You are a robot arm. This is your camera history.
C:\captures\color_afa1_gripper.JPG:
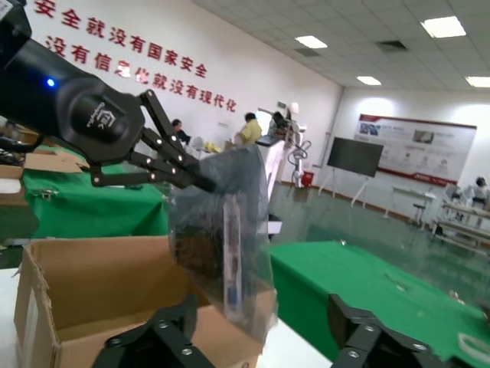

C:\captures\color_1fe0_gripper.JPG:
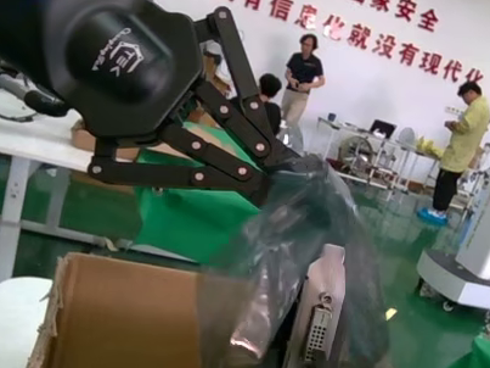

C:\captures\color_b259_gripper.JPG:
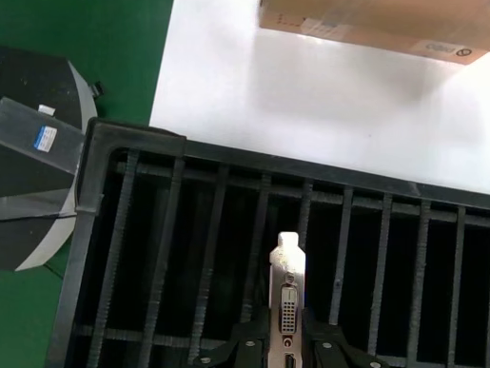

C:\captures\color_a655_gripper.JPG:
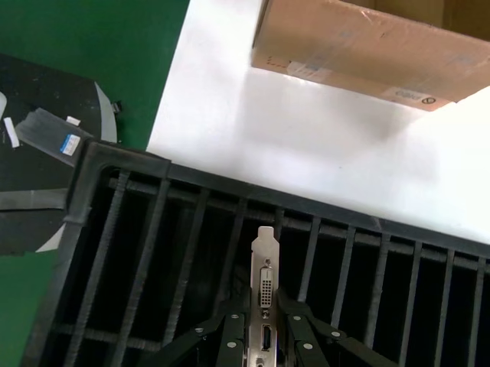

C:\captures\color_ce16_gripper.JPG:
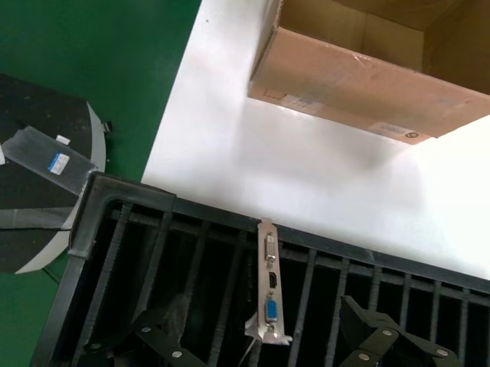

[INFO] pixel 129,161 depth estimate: 1.1 m
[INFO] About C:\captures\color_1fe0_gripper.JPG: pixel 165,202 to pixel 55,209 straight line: 1.3 m
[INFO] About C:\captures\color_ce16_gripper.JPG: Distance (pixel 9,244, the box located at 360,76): 0.9 m
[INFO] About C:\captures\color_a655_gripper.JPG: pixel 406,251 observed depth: 0.3 m
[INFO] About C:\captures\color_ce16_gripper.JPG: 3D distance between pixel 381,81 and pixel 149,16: 1.1 m
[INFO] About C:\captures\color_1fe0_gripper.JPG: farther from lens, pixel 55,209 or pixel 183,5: pixel 183,5
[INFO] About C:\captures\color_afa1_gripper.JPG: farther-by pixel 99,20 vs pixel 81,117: 5.2 m
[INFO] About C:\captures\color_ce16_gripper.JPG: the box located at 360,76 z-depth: 0.4 m
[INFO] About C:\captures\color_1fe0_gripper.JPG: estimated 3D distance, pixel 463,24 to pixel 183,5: 3.8 m
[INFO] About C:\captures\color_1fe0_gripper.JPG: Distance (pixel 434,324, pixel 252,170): 2.9 m
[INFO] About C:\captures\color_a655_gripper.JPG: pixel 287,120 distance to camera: 0.4 m
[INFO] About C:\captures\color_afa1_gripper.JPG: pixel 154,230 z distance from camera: 1.5 m
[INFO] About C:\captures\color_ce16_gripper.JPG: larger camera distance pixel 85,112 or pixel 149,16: pixel 149,16
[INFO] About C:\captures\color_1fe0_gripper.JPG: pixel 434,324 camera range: 2.8 m
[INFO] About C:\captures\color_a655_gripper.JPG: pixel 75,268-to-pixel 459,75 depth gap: 0.1 m
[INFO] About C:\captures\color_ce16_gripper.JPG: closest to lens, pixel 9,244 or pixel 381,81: pixel 381,81
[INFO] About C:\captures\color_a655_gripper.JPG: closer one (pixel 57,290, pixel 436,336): pixel 57,290
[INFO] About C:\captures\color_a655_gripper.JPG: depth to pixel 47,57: 1.0 m
